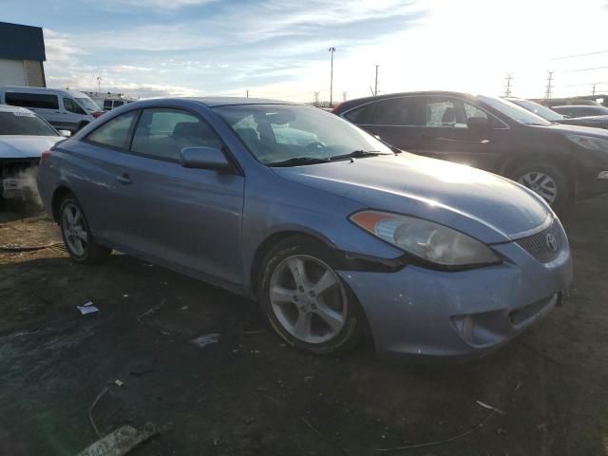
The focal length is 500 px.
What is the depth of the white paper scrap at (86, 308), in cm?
371.3
